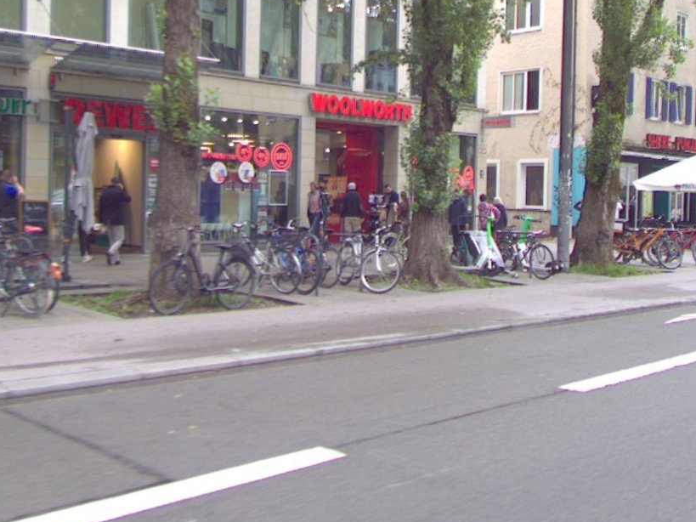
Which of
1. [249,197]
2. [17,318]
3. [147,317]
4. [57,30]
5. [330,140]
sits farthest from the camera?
[330,140]

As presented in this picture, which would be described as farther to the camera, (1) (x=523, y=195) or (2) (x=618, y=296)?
(1) (x=523, y=195)

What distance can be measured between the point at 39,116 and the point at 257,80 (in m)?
5.98

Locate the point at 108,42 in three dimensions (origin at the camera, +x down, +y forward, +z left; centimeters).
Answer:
(-466, 1804, 531)

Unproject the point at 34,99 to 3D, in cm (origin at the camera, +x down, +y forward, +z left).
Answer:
(-320, 1677, 648)

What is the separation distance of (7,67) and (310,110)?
8.32 m

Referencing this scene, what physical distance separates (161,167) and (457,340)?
4.81m

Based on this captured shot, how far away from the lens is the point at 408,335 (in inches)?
390

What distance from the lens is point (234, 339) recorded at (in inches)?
351

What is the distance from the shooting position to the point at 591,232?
19958 millimetres

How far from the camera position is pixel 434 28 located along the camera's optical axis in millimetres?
14255

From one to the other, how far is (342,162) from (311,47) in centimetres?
777

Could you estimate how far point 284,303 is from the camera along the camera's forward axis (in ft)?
40.7

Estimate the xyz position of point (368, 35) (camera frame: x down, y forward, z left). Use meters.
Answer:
(-6.56, 25.32, -0.60)

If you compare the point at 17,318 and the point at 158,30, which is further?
the point at 158,30

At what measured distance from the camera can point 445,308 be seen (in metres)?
12.1

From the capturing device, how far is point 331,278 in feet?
47.0

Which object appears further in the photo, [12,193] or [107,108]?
[107,108]

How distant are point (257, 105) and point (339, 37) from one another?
4661 mm

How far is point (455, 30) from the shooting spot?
1396 cm

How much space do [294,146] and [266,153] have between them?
114cm

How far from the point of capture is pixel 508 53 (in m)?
34.3

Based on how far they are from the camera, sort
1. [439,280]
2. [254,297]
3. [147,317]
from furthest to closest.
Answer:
[439,280] → [254,297] → [147,317]
